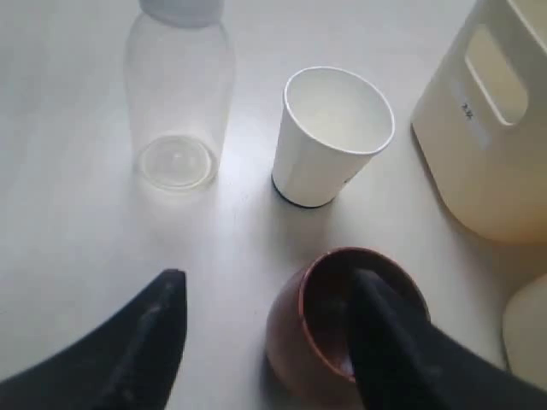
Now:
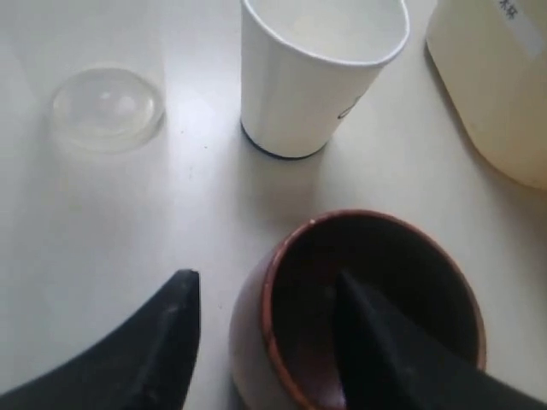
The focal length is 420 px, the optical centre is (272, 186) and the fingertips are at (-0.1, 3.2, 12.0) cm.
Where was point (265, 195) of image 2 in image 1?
[289, 234]
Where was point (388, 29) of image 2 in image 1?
[379, 128]
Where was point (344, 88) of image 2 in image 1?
[349, 166]
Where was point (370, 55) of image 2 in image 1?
[366, 146]
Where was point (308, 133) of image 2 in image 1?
[321, 191]
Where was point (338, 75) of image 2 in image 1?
[345, 158]
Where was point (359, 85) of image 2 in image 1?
[358, 164]
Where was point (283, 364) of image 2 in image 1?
[312, 338]
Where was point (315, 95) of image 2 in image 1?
[329, 168]
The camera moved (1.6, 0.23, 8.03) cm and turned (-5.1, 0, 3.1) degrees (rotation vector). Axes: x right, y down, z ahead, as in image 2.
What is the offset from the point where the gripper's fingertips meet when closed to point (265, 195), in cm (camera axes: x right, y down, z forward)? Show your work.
Match in image 1: (289, 234)
Lens distortion: small
With the camera's turn undone = (289, 234) rotated by (5.1, 0, -3.1) degrees = (290, 195)
Disparity in x = 290 − 265 = 25 px
Pixels from centre = 290 − 272 = 18 px
Depth = (focal length × move right − pixels from centre × move ahead) ÷ disparity = (420 × 1.6 − 18 × 8.03) ÷ 25 = (672 − 144.54) ÷ 25 = 527.46 ÷ 25 = 21.1 cm
Right of the camera = (x − centre x) × depth ÷ focal length = (265 − 272) × 21.1 ÷ 420 = -0.4 cm
Down from the camera = (y − centre y) × depth ÷ focal length = (195 − 186) × 21.1 ÷ 420 = 0.5 cm
Offset = (right, down, depth) − fingertips = (-0.4, 0.5, 21.1) − (-0.1, 3.2, 12.0) = (-0.3, -2.7, 9.1) cm
If I closed now, would that point be between the fingertips? no
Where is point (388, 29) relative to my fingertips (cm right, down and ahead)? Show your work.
Match in image 1: (379, 128)
Lens distortion: small
With the camera's turn undone = (379, 128) rotated by (5.1, 0, -3.1) degrees = (376, 83)
Disparity in y = 83 − 29 = 54 px
Pixels from centre = 83 − 186 = -103 px
Depth = (focal length × move down − pixels from centre × move ahead) ÷ disparity = (420 × 0.23 − (-103) × 8.03) ÷ 54 = (96.6 − (-827.09)) ÷ 54 = 923.69 ÷ 54 = 17.1 cm
Right of the camera = (x − centre x) × depth ÷ focal length = (388 − 272) × 17.1 ÷ 420 = 4.7 cm
Down from the camera = (y − centre y) × depth ÷ focal length = (29 − 186) × 17.1 ÷ 420 = -6.4 cm
Offset = (right, down, depth) − fingertips = (4.7, -6.4, 17.1) − (-0.1, 3.2, 12.0) = (4.8, -9.6, 5.1) cm
If I closed now, would that point be between the fingertips? no
